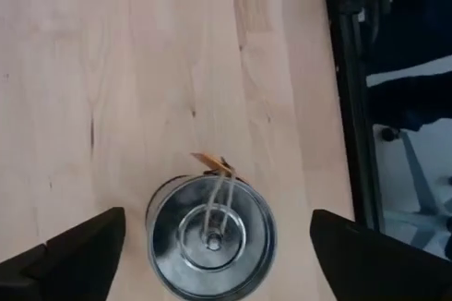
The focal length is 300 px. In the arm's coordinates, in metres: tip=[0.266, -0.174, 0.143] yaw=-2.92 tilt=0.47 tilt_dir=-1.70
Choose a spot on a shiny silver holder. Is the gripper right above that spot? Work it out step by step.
Shiny silver holder: pixel (211, 241)
Spot straight below the gripper: (188, 212)
Offset right in the image ≈ 0.014 m
Offset up in the image ≈ -0.016 m
Image right, in the arm's axes = (cos(yaw), sin(yaw)) = (cos(-2.92), sin(-2.92)) = (-0.976, -0.220)
Image up, in the arm's axes = (-sin(yaw), cos(yaw)) = (0.220, -0.976)
Move = offset right × image right + offset up × image up = 0.014 × (-0.976, -0.220) + (-0.016) × (0.220, -0.976) = (-0.017, 0.013) m
Goal = tip + move = (0.266, -0.174) + (-0.017, 0.013) = (0.249, -0.161) m
Length of the move = √((-0.017)² + 0.013²) = 0.021 m
Lined up (within 0.02 m)? 0.021 ≥ 0.02, so no
